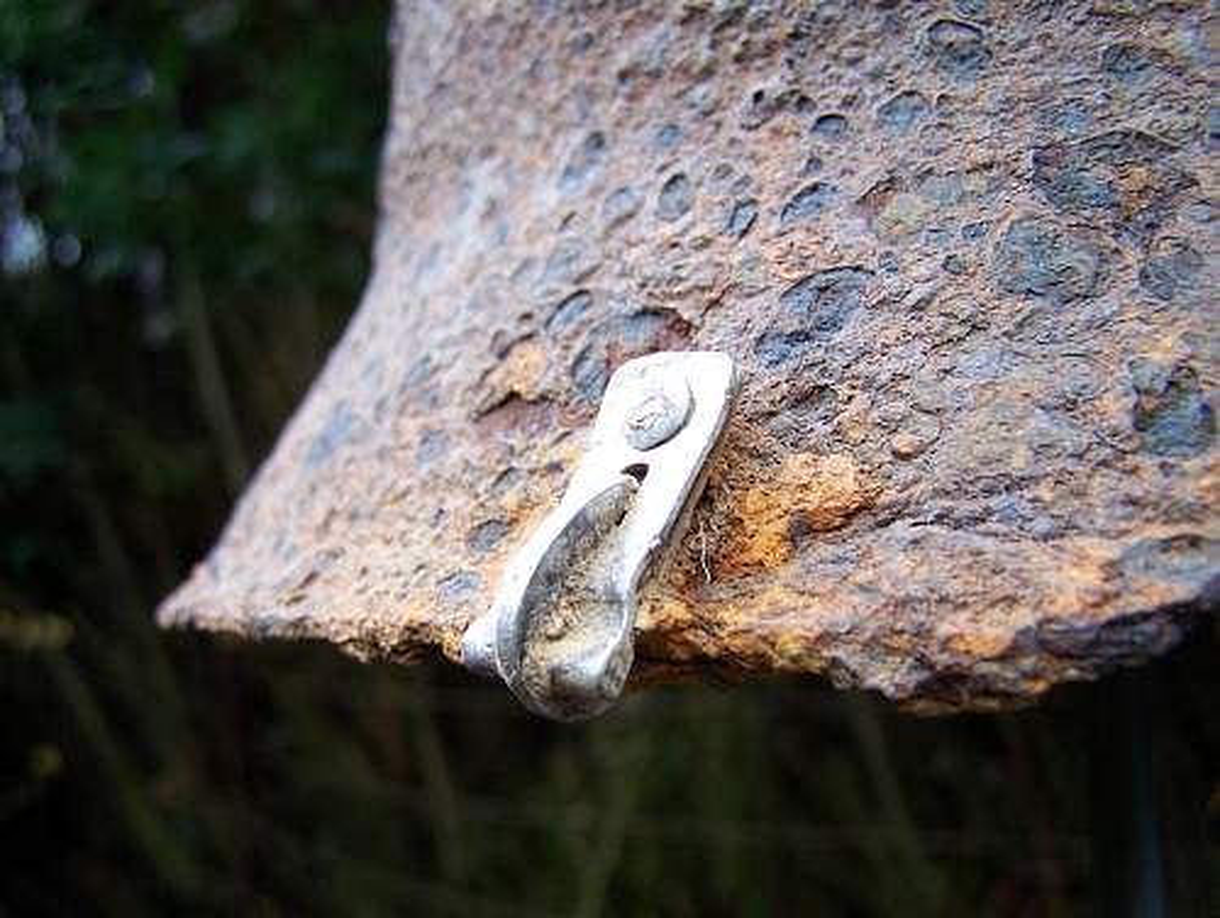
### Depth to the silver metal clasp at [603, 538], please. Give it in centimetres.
Its depth is about 18.2 centimetres.

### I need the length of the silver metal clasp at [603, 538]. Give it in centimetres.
I'd say 4.2 centimetres.

